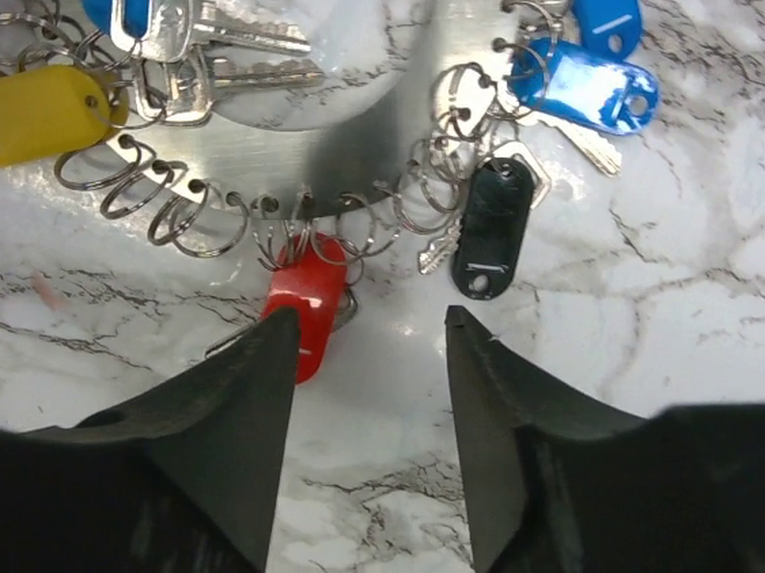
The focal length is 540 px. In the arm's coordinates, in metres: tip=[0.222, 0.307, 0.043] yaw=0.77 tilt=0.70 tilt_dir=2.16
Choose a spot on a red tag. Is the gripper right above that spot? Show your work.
Red tag: at (309, 287)
Going straight down, the gripper lands at: (360, 293)
Gap right in the picture ≈ -0.017 m
Gap up in the picture ≈ 0.005 m
Picture right, in the arm's axes = (cos(yaw), sin(yaw)) = (cos(0.77), sin(0.77)) = (0.718, 0.696)
Picture up, in the arm's axes = (-sin(yaw), cos(yaw)) = (-0.696, 0.718)
Move = gap right × picture right + gap up × picture up = -0.017 × (0.718, 0.696) + 0.005 × (-0.696, 0.718) = (-0.016, -0.008) m
New position = tip + move = (0.222, 0.307) + (-0.016, -0.008) = (0.206, 0.299) m
Length of the move = √((-0.016)² + (-0.008)²) = 0.018 m
Lined up (within 0.02 m)? 0.018 < 0.02, so yes
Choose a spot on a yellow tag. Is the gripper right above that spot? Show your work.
Yellow tag: at (42, 112)
Going straight down, the gripper lands at: (360, 293)
Gap right in the picture ≈ -0.085 m
Gap up in the picture ≈ 0.057 m
Picture right, in the arm's axes = (cos(yaw), sin(yaw)) = (cos(0.77), sin(0.77)) = (0.718, 0.696)
Picture up, in the arm's axes = (-sin(yaw), cos(yaw)) = (-0.696, 0.718)
Move = gap right × picture right + gap up × picture up = -0.085 × (0.718, 0.696) + 0.057 × (-0.696, 0.718) = (-0.101, -0.018) m
New position = tip + move = (0.222, 0.307) + (-0.101, -0.018) = (0.121, 0.289) m
Length of the move = √((-0.101)² + (-0.018)²) = 0.103 m
Lined up (within 0.02 m)? 0.103 ≥ 0.02, so no
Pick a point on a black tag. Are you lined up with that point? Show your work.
Black tag: at (502, 185)
Going straight down, the gripper lands at: (360, 293)
Gap right in the picture ≈ 0.046 m
Gap up in the picture ≈ 0.035 m
Picture right, in the arm's axes = (cos(yaw), sin(yaw)) = (cos(0.77), sin(0.77)) = (0.718, 0.696)
Picture up, in the arm's axes = (-sin(yaw), cos(yaw)) = (-0.696, 0.718)
Move = gap right × picture right + gap up × picture up = 0.046 × (0.718, 0.696) + 0.035 × (-0.696, 0.718) = (0.009, 0.057) m
New position = tip + move = (0.222, 0.307) + (0.009, 0.057) = (0.231, 0.364) m
Length of the move = √(0.009² + 0.057²) = 0.058 m
Lined up (within 0.02 m)? 0.058 ≥ 0.02, so no
